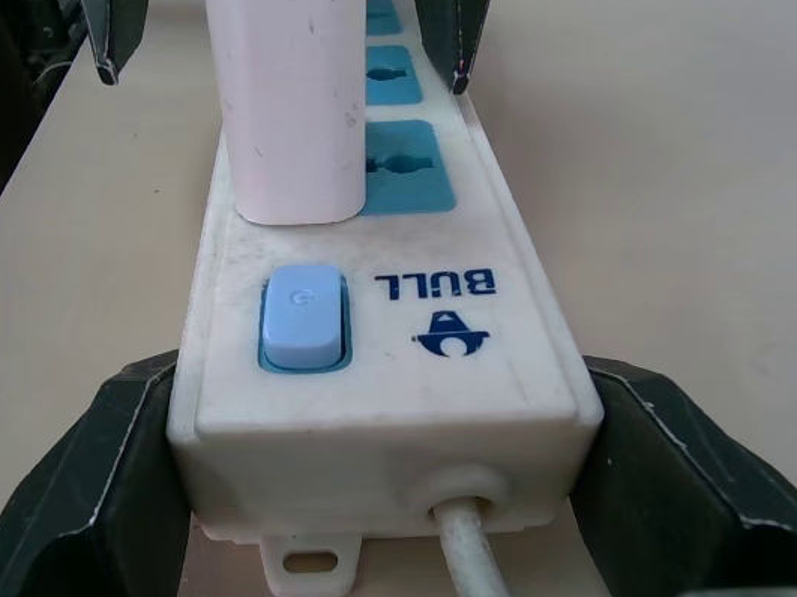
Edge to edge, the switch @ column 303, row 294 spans 1.1 cm.
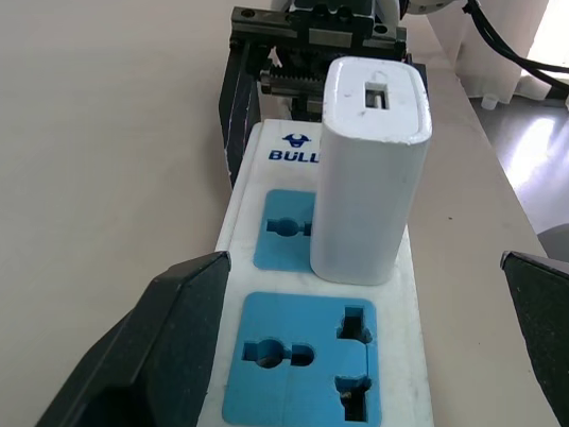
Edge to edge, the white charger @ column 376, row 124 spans 2.2 cm.
